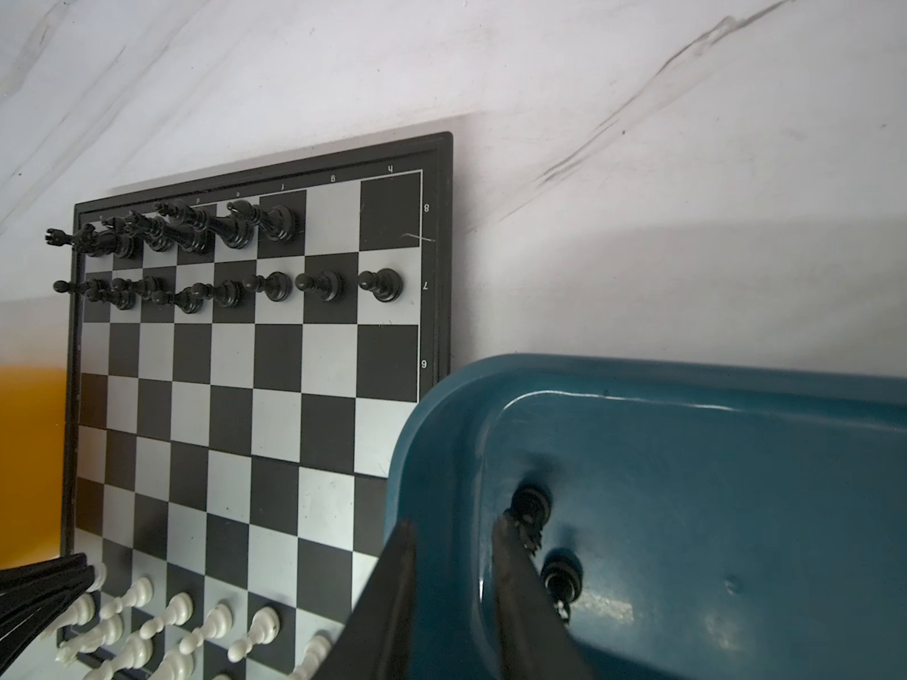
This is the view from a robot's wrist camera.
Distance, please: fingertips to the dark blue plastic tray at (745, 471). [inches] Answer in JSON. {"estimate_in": 5.1}
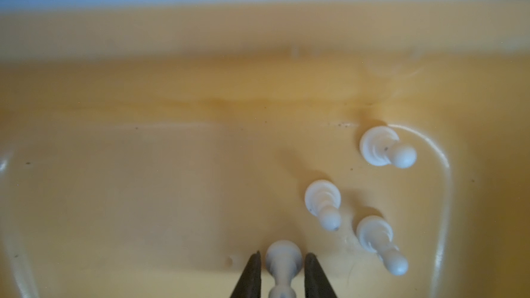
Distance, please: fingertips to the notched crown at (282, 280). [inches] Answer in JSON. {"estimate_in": 0.3}
